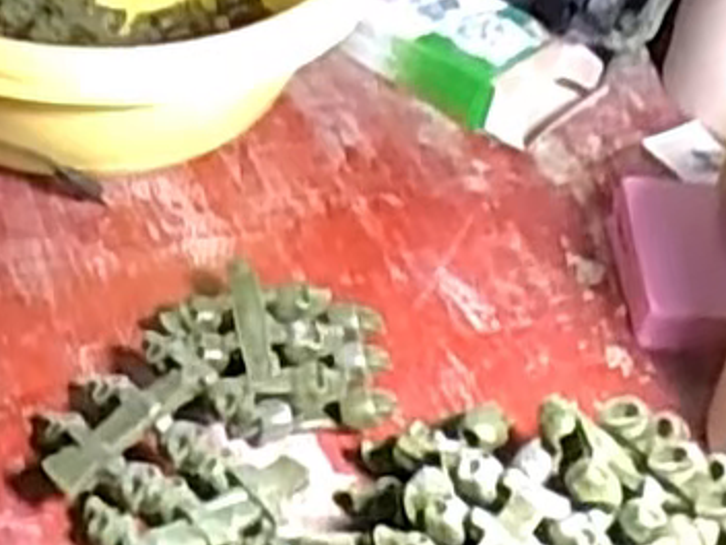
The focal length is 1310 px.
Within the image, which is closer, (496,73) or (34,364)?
(34,364)

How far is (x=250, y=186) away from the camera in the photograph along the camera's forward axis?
20.53 inches

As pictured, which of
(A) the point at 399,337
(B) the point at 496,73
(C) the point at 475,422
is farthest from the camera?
(B) the point at 496,73

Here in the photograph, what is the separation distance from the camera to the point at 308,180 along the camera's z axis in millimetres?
532

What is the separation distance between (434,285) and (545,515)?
0.134 metres

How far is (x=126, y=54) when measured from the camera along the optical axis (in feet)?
1.406

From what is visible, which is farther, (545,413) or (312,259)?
(312,259)

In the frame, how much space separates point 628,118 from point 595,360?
15.3cm

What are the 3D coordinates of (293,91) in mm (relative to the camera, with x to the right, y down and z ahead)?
(-31, -79, 569)

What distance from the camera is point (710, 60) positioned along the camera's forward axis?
1.882 feet

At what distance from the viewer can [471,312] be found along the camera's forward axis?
1.607ft

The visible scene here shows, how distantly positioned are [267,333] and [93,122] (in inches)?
3.79

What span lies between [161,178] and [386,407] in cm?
14.5

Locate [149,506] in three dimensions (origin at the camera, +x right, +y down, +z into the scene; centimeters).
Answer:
(-6.3, 6.9, 38.2)

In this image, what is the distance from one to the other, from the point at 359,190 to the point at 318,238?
0.033 m

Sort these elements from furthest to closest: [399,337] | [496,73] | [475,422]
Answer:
1. [496,73]
2. [399,337]
3. [475,422]

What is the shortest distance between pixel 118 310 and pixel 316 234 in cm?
9.1

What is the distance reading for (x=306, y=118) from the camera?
563 millimetres

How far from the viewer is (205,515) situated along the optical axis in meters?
0.383

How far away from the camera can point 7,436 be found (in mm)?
410

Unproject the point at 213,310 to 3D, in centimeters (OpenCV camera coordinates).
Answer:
(-5.2, 1.3, 44.7)

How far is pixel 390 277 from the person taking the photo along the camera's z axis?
1.635 feet
